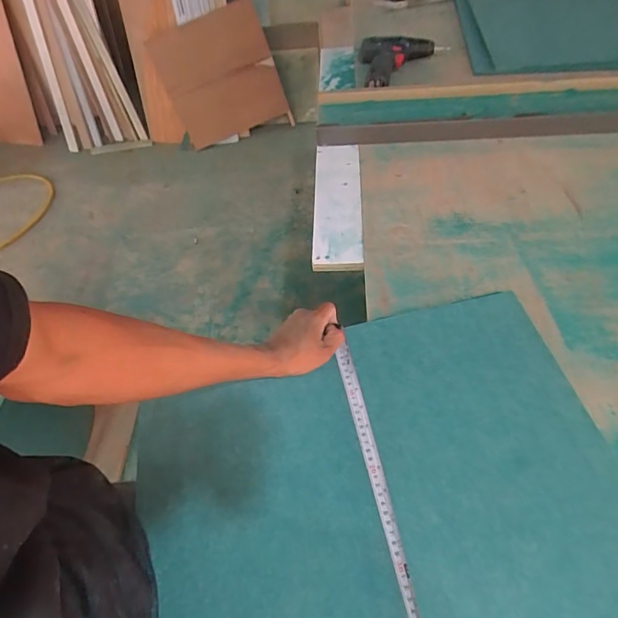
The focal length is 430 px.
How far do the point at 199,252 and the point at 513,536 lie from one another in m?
1.66

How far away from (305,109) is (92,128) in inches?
51.08

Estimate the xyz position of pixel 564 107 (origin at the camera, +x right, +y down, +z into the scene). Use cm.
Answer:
(47.1, -37.2, 80.0)

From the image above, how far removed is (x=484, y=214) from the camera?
0.70 meters

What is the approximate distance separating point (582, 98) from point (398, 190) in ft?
1.34

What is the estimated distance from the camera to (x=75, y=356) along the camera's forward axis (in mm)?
344

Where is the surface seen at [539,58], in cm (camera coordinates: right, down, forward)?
(48.0, -52.2, 90.1)

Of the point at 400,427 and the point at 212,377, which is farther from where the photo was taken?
the point at 400,427

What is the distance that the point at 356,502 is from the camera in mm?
485

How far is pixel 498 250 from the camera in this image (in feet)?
2.19

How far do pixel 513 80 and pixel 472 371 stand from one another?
64.5 centimetres

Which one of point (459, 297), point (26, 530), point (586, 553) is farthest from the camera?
point (459, 297)

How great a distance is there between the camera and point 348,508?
482mm

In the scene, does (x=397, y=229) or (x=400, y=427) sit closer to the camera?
(x=400, y=427)

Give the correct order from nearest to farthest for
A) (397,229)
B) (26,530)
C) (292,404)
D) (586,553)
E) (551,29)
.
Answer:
(26,530)
(586,553)
(292,404)
(397,229)
(551,29)

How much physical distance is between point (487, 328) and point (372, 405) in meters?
0.19

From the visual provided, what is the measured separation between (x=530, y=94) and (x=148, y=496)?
3.058 feet

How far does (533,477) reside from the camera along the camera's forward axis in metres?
0.47

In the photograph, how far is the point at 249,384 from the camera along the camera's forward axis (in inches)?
22.97

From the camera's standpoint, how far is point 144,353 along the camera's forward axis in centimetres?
39.0

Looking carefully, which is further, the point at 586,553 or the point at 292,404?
the point at 292,404

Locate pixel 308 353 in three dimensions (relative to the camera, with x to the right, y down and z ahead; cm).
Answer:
(-0.1, 5.6, 55.0)

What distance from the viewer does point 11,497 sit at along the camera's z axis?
0.931 feet
